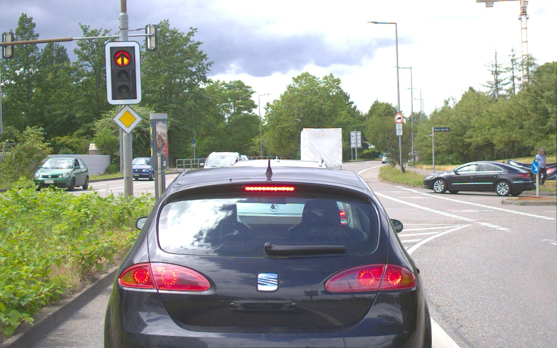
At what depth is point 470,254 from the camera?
627 inches

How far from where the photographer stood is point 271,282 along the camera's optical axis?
4.83m

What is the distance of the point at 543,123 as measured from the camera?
56585 mm

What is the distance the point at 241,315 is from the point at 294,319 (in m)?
0.26

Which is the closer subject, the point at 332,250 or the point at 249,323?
the point at 249,323

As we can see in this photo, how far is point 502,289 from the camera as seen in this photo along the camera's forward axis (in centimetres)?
1167

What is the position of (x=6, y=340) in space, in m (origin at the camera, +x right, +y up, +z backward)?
(-2.00, -1.25, -7.35)

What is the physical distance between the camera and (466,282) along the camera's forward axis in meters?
12.3

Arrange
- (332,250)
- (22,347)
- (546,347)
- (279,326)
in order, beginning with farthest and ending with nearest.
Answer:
(546,347), (22,347), (332,250), (279,326)

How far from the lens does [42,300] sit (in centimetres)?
781

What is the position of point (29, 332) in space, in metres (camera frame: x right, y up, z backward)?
(-1.94, -1.26, -7.80)

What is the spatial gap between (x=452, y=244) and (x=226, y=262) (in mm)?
13202

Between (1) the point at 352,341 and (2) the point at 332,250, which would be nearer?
(1) the point at 352,341

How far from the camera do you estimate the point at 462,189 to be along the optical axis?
41626 millimetres

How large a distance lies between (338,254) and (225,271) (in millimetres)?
830

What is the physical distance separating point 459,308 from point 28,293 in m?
4.54

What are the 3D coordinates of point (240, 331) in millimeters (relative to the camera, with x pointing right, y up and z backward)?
(-175, -776, -4837)

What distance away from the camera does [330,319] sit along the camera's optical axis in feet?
15.7

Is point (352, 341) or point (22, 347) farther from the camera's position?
point (22, 347)

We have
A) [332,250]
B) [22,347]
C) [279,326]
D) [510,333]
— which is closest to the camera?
[279,326]

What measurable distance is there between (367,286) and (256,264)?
544mm

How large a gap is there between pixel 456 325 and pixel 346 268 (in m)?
4.62

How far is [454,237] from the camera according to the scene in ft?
62.2
